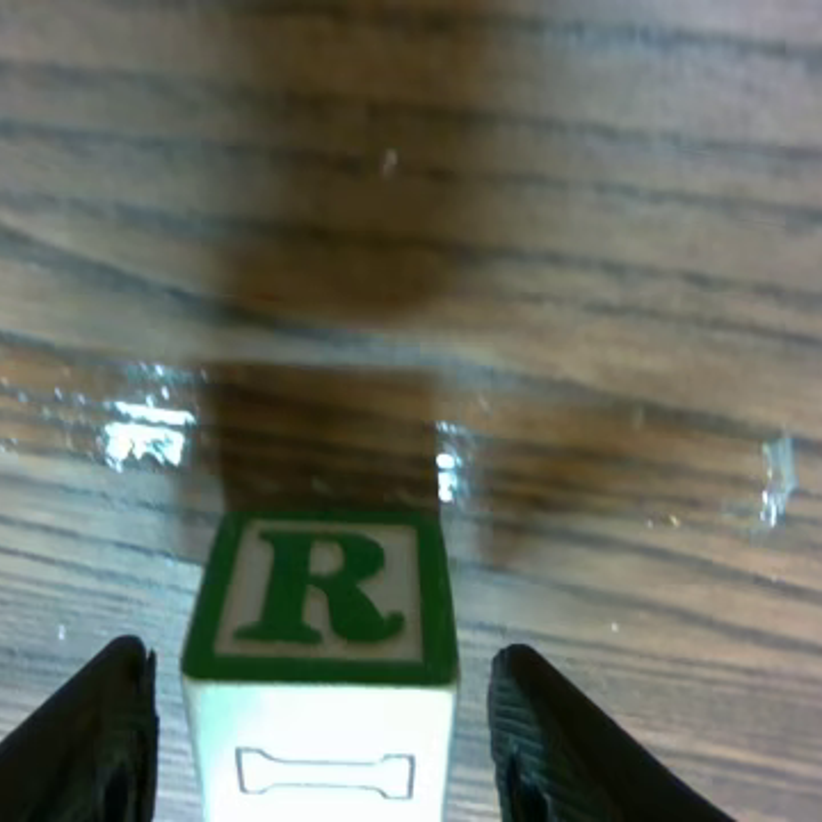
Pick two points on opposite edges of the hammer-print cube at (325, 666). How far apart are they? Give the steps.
True size ≈ 2.9 cm
Edges: (183, 666), (455, 666)
Apparent size = 455 - 183 = 272 px
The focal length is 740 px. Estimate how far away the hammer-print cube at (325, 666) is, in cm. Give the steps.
Depth = focal length × true size / apparent size = 740 × 2.9 / 272 = 7.9 cm
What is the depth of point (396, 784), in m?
0.08
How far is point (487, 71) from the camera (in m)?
0.07
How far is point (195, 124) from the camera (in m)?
0.08
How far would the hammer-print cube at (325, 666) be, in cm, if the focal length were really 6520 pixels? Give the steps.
Depth = focal length × true size / apparent size = 6520 × 2.9 / 272 = 69.5 cm
